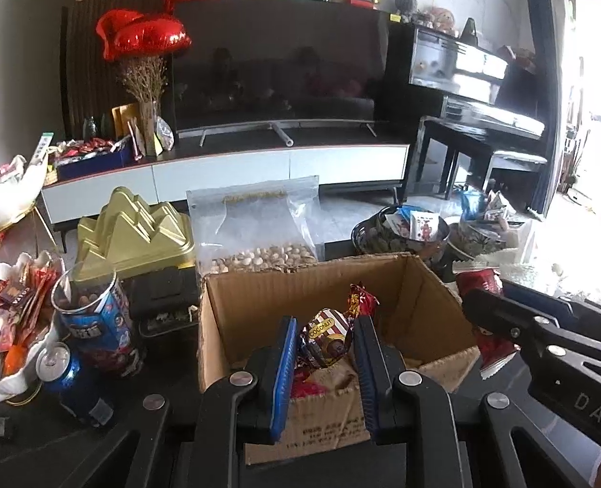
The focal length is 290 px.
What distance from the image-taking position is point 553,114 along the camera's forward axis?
4.471ft

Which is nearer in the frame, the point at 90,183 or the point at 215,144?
the point at 90,183

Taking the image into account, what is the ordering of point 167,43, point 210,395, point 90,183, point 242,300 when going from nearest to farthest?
point 210,395, point 242,300, point 167,43, point 90,183

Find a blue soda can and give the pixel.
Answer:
(66, 373)

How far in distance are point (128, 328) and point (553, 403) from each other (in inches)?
15.67

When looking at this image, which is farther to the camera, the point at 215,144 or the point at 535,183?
the point at 535,183

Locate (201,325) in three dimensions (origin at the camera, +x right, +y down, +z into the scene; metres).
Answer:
(-0.084, 0.067, 0.228)

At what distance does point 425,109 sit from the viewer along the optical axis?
1.34 meters

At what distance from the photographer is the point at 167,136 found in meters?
1.30

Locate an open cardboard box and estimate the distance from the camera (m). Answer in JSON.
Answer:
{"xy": [423, 307], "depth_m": 0.309}

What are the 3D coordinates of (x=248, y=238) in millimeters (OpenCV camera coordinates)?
(-82, -9, 458)

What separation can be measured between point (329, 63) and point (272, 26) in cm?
38.1

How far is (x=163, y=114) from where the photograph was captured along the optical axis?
128.3cm

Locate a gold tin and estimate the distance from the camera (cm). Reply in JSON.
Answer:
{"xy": [137, 230], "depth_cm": 37.4}

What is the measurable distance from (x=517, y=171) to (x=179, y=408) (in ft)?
8.22

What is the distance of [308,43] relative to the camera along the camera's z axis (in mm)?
1293

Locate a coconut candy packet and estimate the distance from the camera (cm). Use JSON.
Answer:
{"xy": [328, 340], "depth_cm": 11.6}

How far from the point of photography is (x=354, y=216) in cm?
151.4

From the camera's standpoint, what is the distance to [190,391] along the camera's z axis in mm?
323

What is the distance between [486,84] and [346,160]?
127.6cm

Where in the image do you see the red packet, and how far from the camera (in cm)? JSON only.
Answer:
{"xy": [492, 345], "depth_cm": 12.2}

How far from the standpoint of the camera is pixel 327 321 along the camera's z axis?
0.12 m
